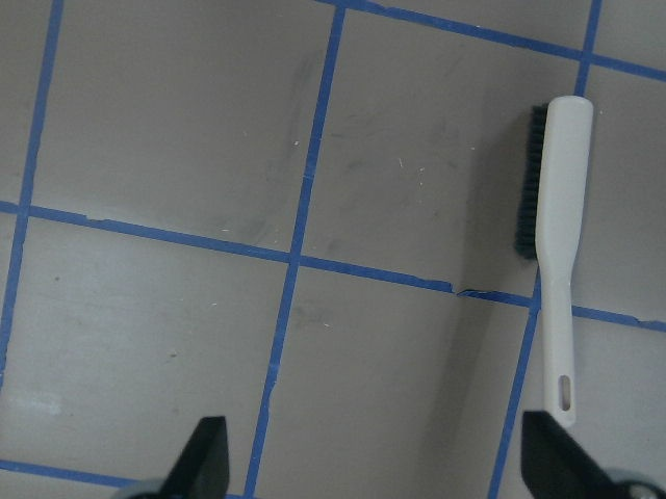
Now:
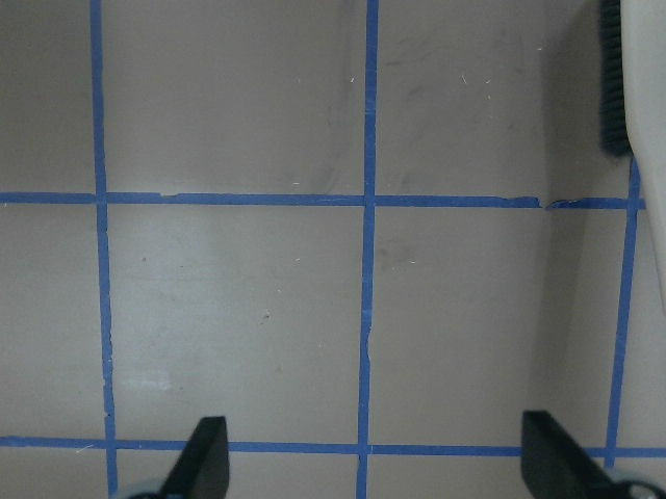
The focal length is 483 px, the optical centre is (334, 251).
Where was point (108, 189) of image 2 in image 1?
[33, 202]
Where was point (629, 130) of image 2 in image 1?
[536, 240]
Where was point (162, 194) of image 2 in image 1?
[88, 217]
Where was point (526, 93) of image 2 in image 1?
[454, 186]
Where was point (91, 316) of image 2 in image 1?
out of view
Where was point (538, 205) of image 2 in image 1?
[451, 290]
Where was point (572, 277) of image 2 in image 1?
[472, 362]
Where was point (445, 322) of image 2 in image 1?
[348, 387]
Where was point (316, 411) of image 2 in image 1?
hidden
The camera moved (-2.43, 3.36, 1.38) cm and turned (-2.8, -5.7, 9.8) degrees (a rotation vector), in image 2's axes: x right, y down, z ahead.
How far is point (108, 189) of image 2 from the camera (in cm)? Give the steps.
Match in image 1: (33, 202)
Lens distortion: small
With the camera's turn undone = (33, 202) rotated by (2.8, 5.7, -9.8) degrees = (89, 227)
Shift in y = 227 - 189 = 38 px
Pixels from centre = 227 - 251 = -24 px
Depth = (focal length * move down - pixels from centre * move ahead) / shift = (483 * 3.36 - (-24) * 1.38) / 38 = (1622.88 - (-33.12)) / 38 = 1656 / 38 = 43.6 cm
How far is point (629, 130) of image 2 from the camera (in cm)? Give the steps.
Match in image 1: (536, 240)
Lens distortion: small
With the camera's turn undone = (536, 240) rotated by (2.8, 5.7, -9.8) degrees = (589, 175)
Shift in y = 175 - 130 = 45 px
Pixels from centre = 175 - 251 = -76 px
Depth = (focal length * move down - pixels from centre * move ahead) / shift = (483 * 3.36 - (-76) * 1.38) / 45 = (1622.88 - (-104.88)) / 45 = 1727.76 / 45 = 38.4 cm
